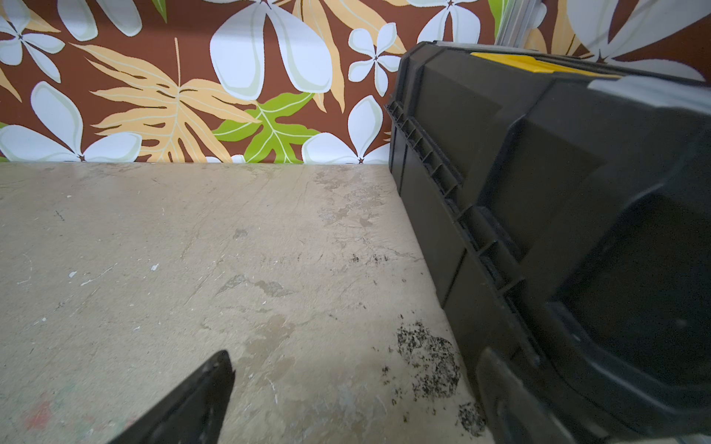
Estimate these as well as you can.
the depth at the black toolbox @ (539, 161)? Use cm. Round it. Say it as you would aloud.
Thirteen centimetres

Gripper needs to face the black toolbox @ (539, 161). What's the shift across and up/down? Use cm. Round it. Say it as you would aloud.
Nine centimetres right, six centimetres up

